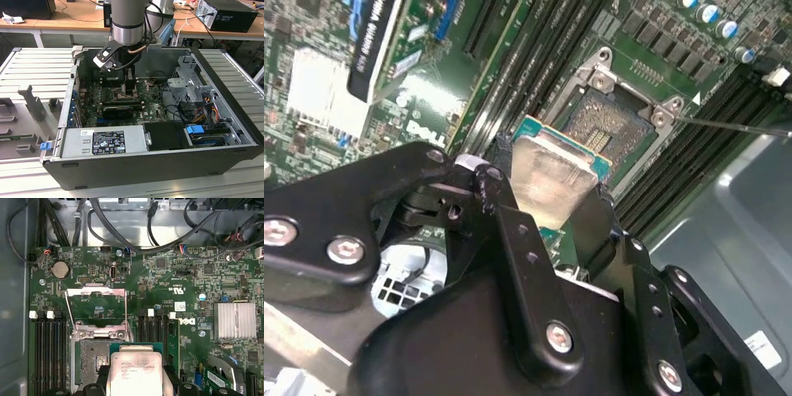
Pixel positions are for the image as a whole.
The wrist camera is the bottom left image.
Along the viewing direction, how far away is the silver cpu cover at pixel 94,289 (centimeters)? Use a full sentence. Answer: The z-distance from the camera to the silver cpu cover at pixel 94,289 is 22.8 centimeters.
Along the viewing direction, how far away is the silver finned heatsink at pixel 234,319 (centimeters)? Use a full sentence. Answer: The z-distance from the camera to the silver finned heatsink at pixel 234,319 is 21.5 centimeters.
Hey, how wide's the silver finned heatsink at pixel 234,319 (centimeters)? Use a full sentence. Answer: Measured across, the silver finned heatsink at pixel 234,319 comes to 4.6 centimeters.
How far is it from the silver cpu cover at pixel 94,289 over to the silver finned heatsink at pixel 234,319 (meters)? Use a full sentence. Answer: The Euclidean distance from the silver cpu cover at pixel 94,289 to the silver finned heatsink at pixel 234,319 measures 0.167 meters.
